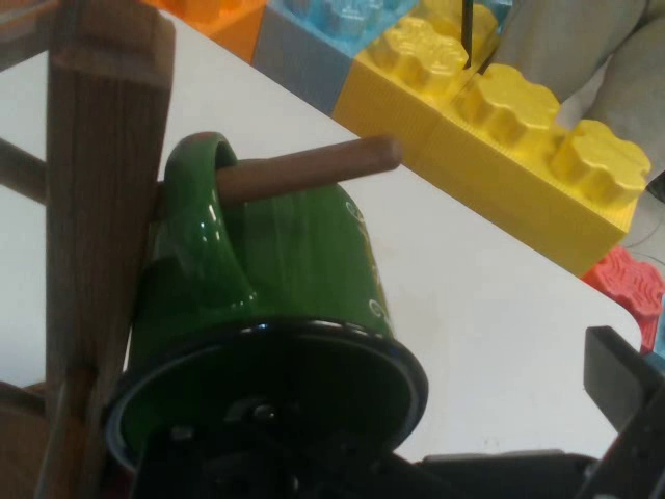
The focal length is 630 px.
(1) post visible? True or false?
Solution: True.
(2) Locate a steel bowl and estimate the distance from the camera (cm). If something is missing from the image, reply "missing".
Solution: missing
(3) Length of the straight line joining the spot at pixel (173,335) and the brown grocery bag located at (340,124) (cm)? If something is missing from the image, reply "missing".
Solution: missing
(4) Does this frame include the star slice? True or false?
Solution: False.
